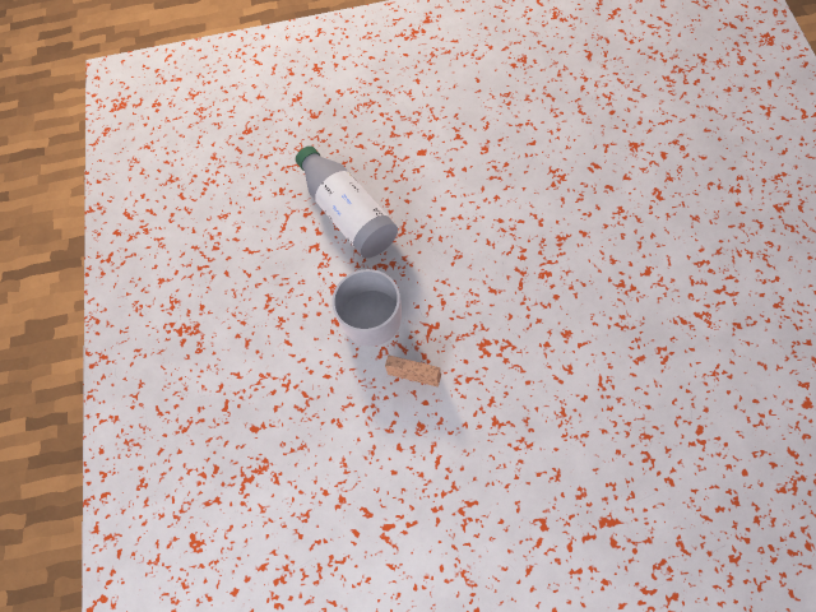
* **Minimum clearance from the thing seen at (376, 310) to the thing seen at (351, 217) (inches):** 1.4 in
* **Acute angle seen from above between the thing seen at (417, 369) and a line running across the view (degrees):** 16 deg
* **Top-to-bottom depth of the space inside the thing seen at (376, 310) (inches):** 1.8 in
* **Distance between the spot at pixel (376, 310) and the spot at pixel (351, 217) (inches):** 4.4 in
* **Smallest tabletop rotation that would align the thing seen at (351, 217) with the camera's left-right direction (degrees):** 53 deg
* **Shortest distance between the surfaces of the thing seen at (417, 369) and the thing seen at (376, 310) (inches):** 1.0 in
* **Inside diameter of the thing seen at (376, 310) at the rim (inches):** 2.7 in
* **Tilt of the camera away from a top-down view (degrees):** 25 deg
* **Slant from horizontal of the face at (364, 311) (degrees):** 0 deg
